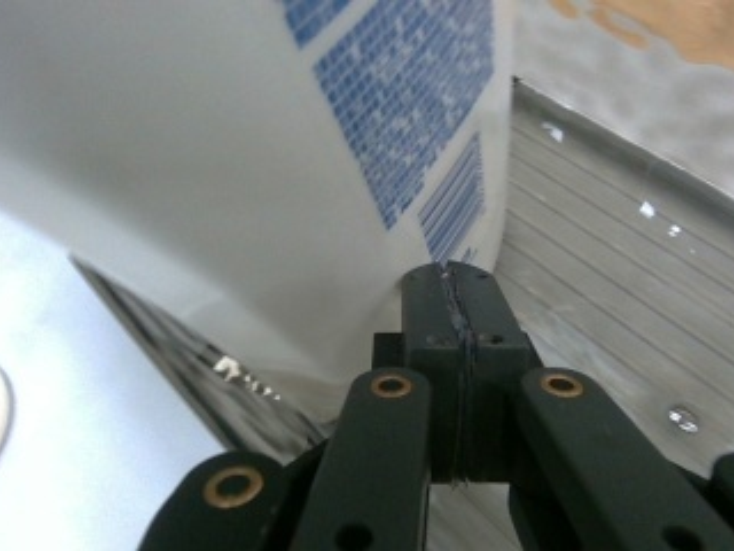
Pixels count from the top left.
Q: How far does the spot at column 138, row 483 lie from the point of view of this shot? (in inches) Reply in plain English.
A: Depth: 6.6 in.
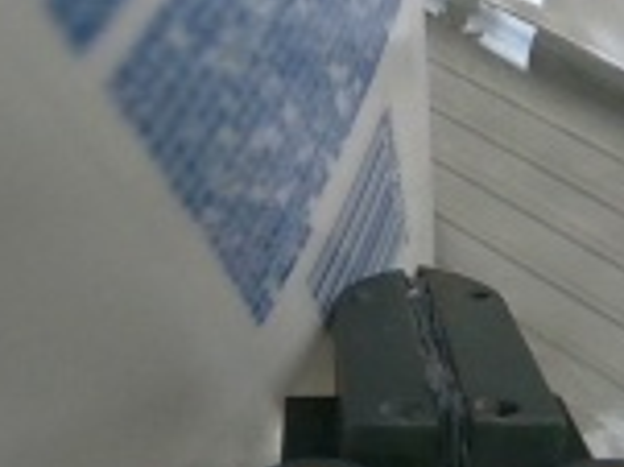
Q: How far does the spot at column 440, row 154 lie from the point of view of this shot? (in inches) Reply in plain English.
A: Depth: 7.3 in.
